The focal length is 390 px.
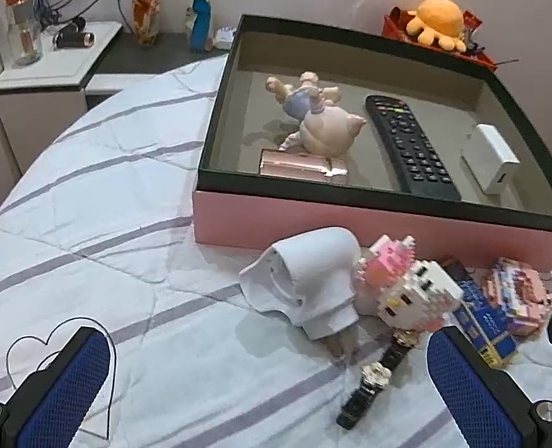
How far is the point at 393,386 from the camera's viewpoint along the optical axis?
19.1cm

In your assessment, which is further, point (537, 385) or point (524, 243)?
point (524, 243)

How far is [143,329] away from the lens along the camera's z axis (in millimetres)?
190

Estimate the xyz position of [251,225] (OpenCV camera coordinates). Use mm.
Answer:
(-14, 1, 221)

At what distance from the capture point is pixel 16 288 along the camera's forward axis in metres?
0.189

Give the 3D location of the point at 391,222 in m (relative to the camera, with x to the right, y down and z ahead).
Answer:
(0.067, -0.001, 0.217)

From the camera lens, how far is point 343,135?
0.263 m

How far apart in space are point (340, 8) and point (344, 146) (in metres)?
0.932

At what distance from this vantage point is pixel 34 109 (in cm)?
85.4

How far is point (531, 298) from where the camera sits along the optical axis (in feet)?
0.706

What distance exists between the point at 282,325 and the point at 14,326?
15.3 centimetres

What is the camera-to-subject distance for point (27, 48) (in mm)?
817

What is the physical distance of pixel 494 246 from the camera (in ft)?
0.765

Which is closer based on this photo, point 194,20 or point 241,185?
point 241,185

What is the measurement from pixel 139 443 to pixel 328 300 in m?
0.116

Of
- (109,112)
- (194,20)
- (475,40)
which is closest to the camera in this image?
(109,112)

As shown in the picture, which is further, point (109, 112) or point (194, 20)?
point (194, 20)

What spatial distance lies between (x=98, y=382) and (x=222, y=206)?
5.05 inches

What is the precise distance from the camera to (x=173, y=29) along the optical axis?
1.087 metres

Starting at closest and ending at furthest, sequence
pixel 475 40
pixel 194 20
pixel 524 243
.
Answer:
pixel 524 243
pixel 194 20
pixel 475 40

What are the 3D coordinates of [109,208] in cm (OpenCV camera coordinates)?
(-11.0, -1.0, 23.8)

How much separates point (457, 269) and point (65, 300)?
24.3 centimetres

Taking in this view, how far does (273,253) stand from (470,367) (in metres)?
0.135
